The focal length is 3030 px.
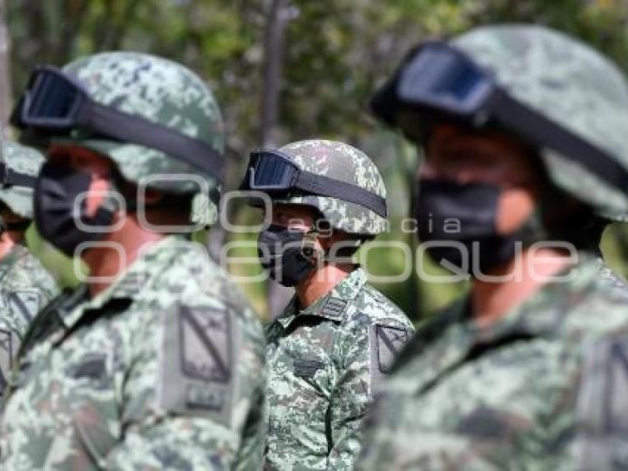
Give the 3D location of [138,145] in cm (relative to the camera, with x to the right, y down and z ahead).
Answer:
(-43, -22, 739)

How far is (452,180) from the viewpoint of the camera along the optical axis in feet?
21.5

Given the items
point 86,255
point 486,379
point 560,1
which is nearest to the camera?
point 486,379

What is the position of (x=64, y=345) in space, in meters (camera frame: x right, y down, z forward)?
(-0.60, 0.26, 7.28)

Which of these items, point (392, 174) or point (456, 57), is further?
point (392, 174)

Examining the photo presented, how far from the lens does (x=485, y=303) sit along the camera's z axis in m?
6.63

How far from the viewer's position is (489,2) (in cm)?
4391

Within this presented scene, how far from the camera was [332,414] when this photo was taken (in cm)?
1109

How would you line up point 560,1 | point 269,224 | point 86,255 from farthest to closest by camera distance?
point 560,1 → point 269,224 → point 86,255

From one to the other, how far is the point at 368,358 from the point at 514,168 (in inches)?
181

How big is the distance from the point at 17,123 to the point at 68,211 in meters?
0.46

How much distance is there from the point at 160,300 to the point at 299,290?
4.71 m

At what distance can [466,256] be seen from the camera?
6708 mm

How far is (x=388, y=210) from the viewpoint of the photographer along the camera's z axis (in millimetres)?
12696

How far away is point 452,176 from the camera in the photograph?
6.56 meters

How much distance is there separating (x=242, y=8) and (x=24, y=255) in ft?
69.9

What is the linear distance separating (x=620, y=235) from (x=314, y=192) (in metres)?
39.6

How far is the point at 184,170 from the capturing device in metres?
7.46

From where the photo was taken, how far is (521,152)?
647 cm

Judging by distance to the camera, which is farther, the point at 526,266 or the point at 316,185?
the point at 316,185

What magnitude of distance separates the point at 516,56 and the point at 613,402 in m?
0.94

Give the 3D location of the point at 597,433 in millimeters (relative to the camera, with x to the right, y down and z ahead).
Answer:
(549, 382, 5860)

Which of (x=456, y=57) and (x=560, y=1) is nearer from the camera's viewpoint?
(x=456, y=57)
